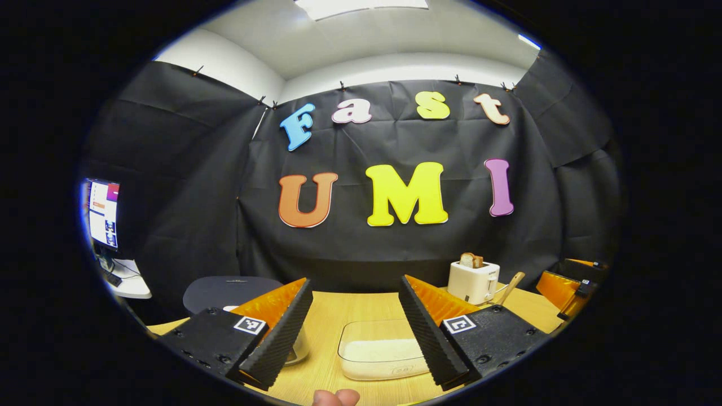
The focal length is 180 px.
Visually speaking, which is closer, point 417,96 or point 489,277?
point 489,277

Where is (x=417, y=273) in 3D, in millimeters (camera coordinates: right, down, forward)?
(233, 314, 649)

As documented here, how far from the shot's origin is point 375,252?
2.274 feet

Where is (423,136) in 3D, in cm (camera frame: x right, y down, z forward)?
(28.7, -34.9, 71.5)

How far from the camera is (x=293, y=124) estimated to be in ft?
3.08

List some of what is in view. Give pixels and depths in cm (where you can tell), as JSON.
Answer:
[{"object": "pale wooden table", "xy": [338, 316], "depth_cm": 47.0}, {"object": "white wall", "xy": [394, 67]}, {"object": "monitor", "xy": [102, 213]}]

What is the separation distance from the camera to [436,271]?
2.081ft

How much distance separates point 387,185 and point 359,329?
0.60 m

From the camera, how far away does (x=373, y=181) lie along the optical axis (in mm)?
742

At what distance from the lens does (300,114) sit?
0.94m

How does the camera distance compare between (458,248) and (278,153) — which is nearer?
(458,248)

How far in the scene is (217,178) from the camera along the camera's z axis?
735 millimetres

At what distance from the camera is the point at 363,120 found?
2.686ft

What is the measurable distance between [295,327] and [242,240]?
924mm

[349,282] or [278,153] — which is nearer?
[349,282]

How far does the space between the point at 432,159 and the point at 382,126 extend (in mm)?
303

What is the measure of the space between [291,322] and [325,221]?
690 mm

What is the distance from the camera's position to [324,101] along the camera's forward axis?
3.021 ft
